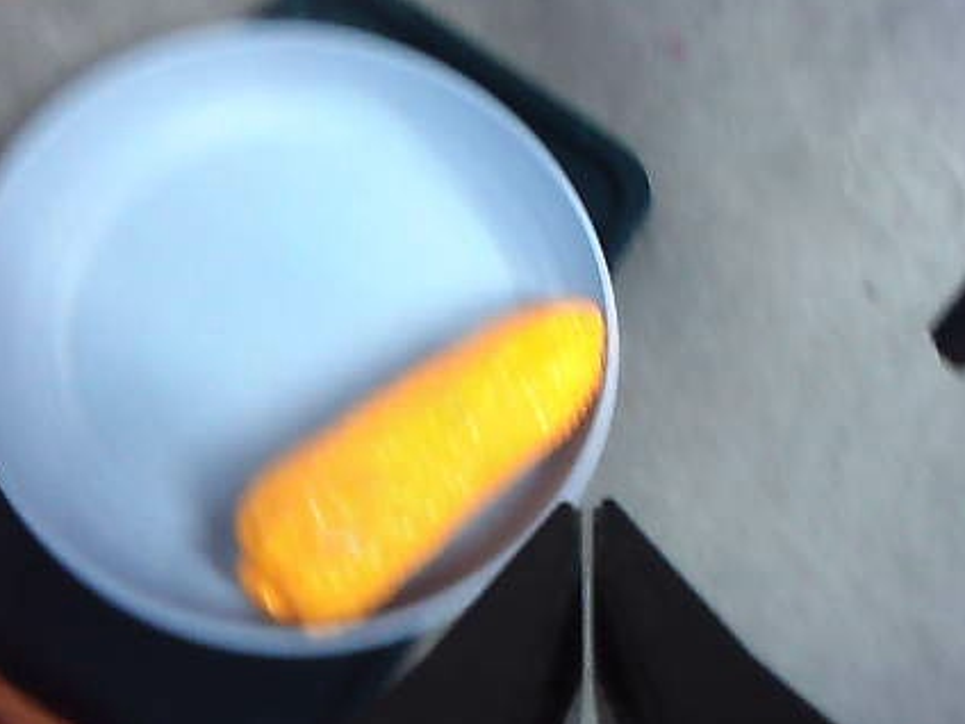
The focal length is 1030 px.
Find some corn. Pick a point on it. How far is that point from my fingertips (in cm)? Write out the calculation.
Where the fingertips would meet: at (596, 530), depth ≈ 12.3 cm
Corn: at (356, 508), depth ≈ 28.3 cm
Ahead = object depth - fingertip depth = 28.3 - 12.3 = 16.0 cm
Right of the fingertips ≈ -6.5 cm
Down from the fingertips ≈ 3.3 cm
Distance = √(ahead² + right² + down²) = √(16.0² + (-6.5)² + 3.3²) = 17.6 cm
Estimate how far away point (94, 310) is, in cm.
33.2
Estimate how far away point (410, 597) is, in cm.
30.4
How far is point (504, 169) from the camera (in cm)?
37.4
